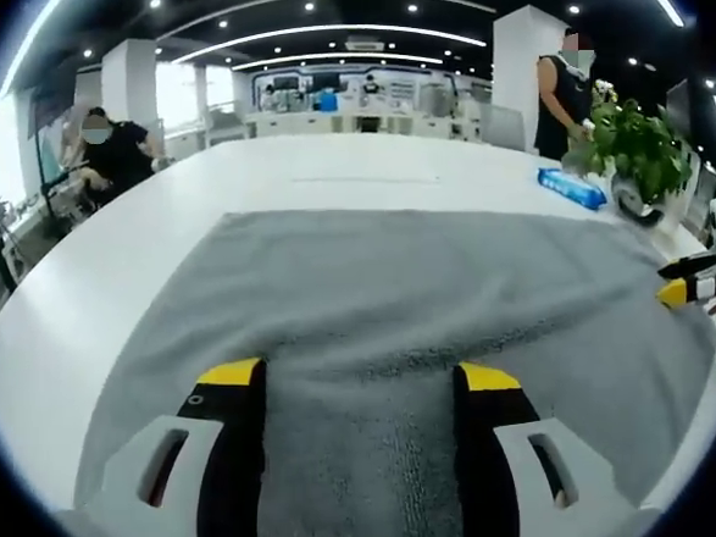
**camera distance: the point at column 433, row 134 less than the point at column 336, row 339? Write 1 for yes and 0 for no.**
0

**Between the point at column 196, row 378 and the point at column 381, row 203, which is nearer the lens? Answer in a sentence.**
Looking at the point at column 381, row 203 and the point at column 196, row 378, what sits nearer the lens is the point at column 196, row 378.

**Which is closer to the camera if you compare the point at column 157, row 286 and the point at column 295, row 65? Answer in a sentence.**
Measured from the camera, the closer of the point at column 157, row 286 and the point at column 295, row 65 is the point at column 157, row 286.

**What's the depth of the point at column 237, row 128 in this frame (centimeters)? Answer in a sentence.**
The distance from the camera to the point at column 237, row 128 comes out to 207.0 cm.

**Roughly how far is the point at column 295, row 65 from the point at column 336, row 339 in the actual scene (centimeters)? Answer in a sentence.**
Going straight from the point at column 295, row 65 to the point at column 336, row 339 covers 669.1 cm.

